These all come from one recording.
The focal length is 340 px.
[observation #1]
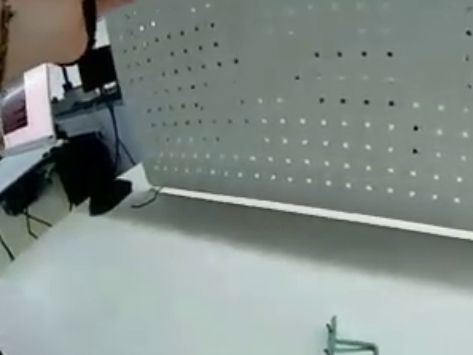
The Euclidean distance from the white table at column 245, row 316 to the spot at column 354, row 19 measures thirty-one centimetres.
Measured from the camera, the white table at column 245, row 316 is thirty centimetres away.
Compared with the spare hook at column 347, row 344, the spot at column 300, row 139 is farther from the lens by fifteen centimetres.
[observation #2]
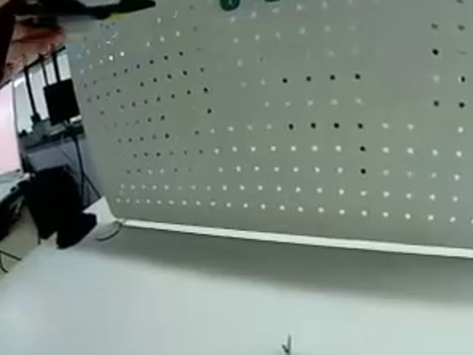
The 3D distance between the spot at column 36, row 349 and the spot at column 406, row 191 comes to forty-eight centimetres.
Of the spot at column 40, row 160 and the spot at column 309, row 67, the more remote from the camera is the spot at column 40, row 160.
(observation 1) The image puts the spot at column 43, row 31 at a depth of fifteen centimetres.
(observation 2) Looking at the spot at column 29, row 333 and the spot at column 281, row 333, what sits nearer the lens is the spot at column 281, row 333.
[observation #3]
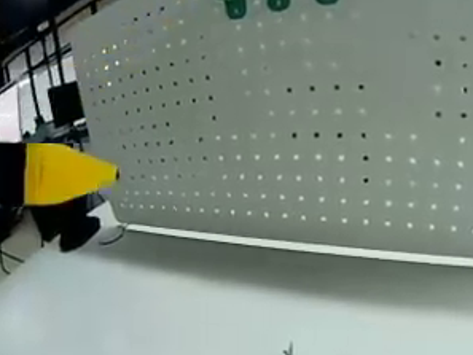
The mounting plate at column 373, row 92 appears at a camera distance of thirty-one centimetres.
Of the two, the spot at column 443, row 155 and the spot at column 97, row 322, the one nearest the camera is the spot at column 443, row 155.
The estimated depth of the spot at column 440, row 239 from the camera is thirty-two centimetres.
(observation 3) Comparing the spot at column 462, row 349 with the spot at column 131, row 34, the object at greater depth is the spot at column 131, row 34.
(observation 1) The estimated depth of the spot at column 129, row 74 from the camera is fifty-one centimetres.
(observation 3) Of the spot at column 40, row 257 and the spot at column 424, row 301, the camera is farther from the spot at column 40, row 257.
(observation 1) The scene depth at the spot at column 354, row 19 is twenty-nine centimetres.
